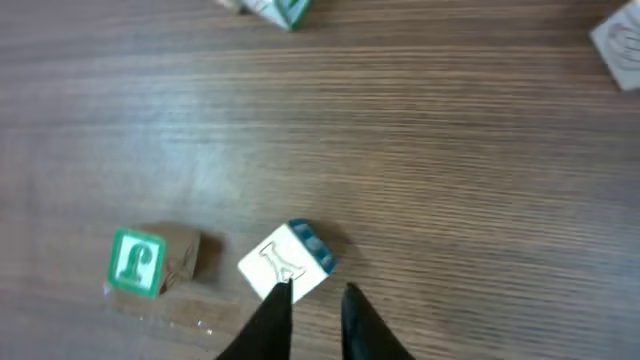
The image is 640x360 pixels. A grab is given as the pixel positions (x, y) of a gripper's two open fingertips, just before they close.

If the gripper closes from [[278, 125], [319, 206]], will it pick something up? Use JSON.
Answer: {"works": false, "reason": "finger_hits_object"}

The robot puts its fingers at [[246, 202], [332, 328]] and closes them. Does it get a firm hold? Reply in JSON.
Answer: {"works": true}

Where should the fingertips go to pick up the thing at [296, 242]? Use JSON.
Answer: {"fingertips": [[281, 208], [308, 300]]}

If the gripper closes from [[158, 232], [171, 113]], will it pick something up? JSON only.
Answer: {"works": false, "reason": "finger_hits_object"}

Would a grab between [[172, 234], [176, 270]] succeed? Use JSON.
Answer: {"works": false, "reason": "too_narrow"}

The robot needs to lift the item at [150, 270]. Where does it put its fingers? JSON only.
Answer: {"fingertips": [[118, 292], [216, 207]]}

